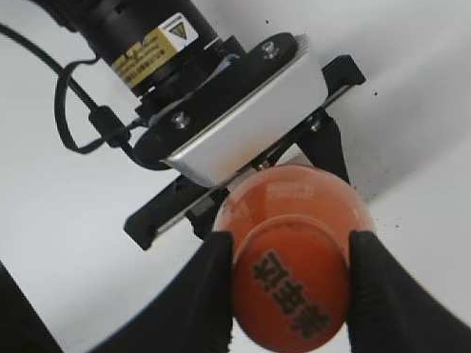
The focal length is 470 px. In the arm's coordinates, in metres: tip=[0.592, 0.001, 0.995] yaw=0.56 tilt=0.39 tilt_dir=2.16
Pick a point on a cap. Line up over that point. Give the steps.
Cap: pixel (292, 302)
Going straight down, the gripper lands at: (292, 267)
Error right in the image ≈ -0.001 m
Error up in the image ≈ -0.003 m
Image right, in the arm's axes = (cos(yaw), sin(yaw)) = (cos(0.56), sin(0.56)) = (0.847, 0.531)
Image up, in the arm's axes = (-sin(yaw), cos(yaw)) = (-0.531, 0.847)
Move = error right · image right + error up · image up = -0.001 · (0.847, 0.531) + (-0.003) · (-0.531, 0.847) = (0.001, -0.003) m
Target = tip + move = (0.592, 0.001) + (0.001, -0.003) = (0.593, -0.002) m
Length of the move = √(0.001² + (-0.003)²) = 0.003 m
Already lined up (within 0.02 m)? 0.003 < 0.02, so yes
